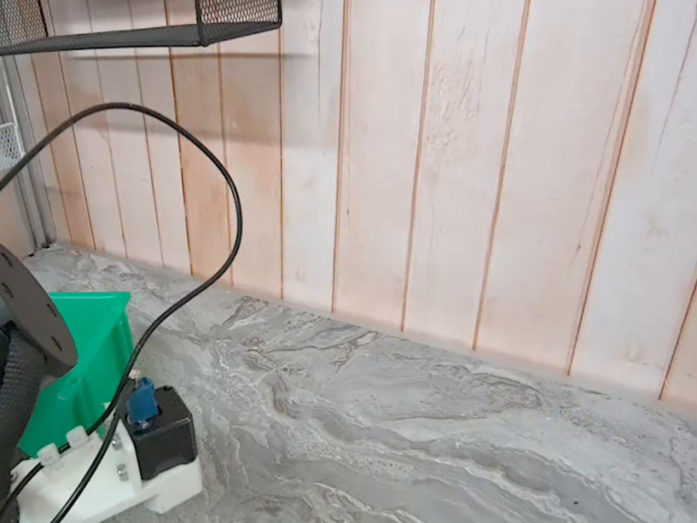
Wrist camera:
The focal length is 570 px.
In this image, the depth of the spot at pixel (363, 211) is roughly 58.6 cm.
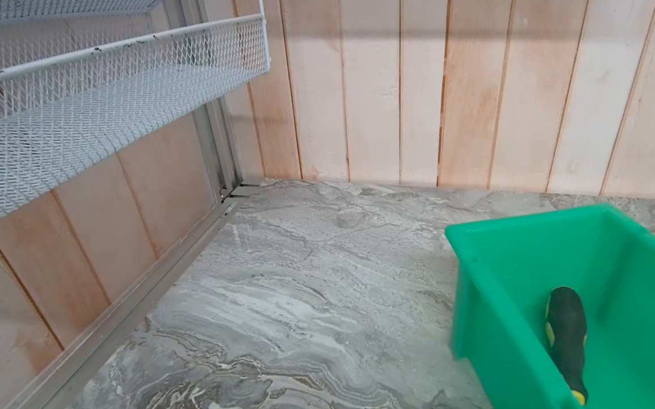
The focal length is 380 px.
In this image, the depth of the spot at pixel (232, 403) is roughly 24.2 cm.
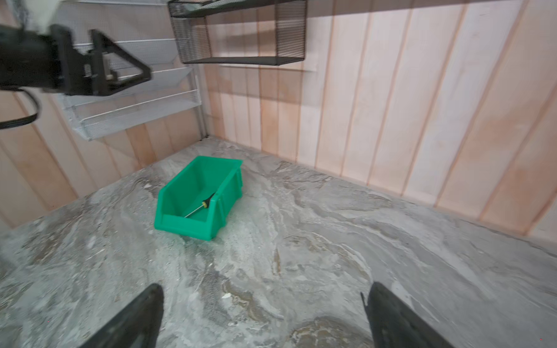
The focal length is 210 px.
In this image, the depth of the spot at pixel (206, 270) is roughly 34.1 cm.
